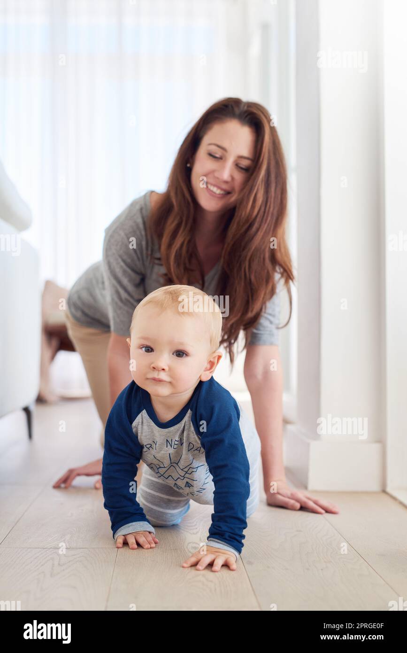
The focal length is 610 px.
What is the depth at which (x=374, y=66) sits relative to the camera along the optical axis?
4.97 feet

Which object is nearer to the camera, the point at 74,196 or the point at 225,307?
the point at 225,307

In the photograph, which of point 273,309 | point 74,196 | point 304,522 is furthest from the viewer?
point 74,196

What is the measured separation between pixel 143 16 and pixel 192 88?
55 cm

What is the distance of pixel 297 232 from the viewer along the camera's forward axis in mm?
1753

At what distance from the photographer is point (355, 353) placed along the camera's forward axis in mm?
1516

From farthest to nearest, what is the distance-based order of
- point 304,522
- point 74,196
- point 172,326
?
point 74,196 → point 304,522 → point 172,326

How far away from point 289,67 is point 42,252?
6.04 feet

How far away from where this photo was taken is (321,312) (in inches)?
59.7

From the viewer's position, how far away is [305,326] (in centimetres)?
166

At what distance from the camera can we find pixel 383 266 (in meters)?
1.49

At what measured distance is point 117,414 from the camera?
1.08 meters

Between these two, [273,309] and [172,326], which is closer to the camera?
[172,326]

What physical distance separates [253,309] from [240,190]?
278mm

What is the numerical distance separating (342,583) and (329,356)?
0.70 m

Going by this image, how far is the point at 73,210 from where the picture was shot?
3.84 meters

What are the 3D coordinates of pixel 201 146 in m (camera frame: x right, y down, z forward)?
(-0.01, -0.42, 1.41)

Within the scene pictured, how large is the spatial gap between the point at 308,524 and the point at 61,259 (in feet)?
9.76

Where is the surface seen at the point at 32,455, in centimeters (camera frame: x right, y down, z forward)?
(-53, 40, 188)

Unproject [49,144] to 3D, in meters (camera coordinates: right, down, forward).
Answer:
(-0.97, -1.15, 3.85)

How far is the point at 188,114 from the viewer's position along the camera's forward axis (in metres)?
3.90

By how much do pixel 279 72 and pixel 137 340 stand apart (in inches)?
108

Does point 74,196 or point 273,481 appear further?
point 74,196
